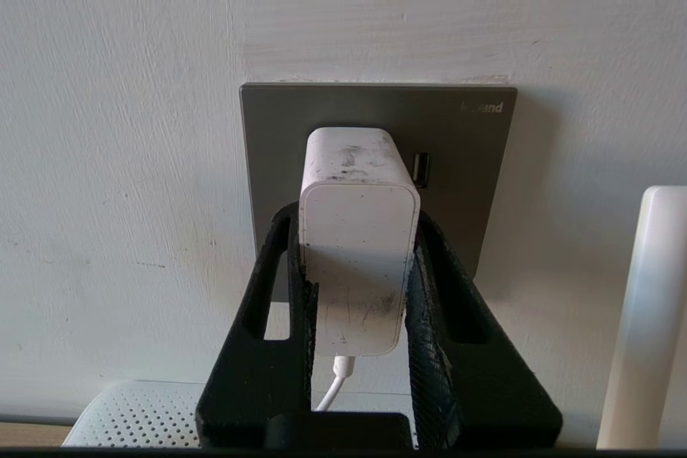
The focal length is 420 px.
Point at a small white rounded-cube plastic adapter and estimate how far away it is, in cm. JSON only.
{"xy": [357, 235], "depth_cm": 10.4}
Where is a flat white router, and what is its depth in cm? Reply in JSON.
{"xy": [131, 413], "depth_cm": 20.2}
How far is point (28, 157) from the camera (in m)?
0.160
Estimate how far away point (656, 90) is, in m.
0.136
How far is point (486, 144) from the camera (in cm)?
13.9
